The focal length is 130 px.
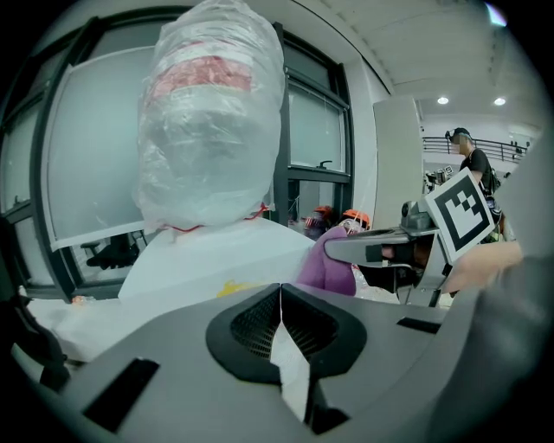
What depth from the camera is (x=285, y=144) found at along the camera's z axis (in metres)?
0.791

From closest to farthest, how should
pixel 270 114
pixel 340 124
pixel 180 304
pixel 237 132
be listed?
pixel 180 304 < pixel 237 132 < pixel 270 114 < pixel 340 124

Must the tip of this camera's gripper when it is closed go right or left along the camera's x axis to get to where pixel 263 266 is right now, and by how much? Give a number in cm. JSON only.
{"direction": "left", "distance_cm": 2.6}

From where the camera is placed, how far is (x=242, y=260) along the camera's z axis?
0.155 meters

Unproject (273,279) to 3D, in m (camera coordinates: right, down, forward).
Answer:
(-0.005, 0.083, 0.175)

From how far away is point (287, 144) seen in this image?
80.1 cm

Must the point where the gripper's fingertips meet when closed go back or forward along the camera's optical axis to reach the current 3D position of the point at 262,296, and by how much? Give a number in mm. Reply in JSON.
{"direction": "back", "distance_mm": 28}

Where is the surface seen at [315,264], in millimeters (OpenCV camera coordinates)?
(55, 63, 180)

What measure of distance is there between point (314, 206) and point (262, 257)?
1.590 m

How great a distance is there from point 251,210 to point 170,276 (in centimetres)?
17.0

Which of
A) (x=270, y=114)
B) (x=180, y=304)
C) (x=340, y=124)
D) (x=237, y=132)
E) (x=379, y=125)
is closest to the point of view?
(x=180, y=304)

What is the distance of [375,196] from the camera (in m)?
1.093

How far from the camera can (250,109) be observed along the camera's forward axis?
14.5cm

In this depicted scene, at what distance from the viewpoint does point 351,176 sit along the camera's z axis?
1231 millimetres

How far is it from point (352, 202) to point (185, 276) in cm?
149.1

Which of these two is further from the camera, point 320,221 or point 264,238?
point 320,221

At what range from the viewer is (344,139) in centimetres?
117.0

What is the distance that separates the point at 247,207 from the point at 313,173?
0.924 meters

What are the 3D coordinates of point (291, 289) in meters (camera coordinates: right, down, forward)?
(0.010, 0.053, 0.093)

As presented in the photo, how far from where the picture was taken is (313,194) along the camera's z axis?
1618mm

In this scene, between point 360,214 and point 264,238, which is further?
point 360,214

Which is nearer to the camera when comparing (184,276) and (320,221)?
(184,276)

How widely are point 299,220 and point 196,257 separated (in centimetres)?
161.6

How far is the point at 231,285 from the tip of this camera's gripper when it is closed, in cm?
7.5

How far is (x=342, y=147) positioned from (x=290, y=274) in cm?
148.4

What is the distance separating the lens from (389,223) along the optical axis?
1.024m

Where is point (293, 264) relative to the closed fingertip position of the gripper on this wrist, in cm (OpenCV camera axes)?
(1.5, 1.3, 8.2)
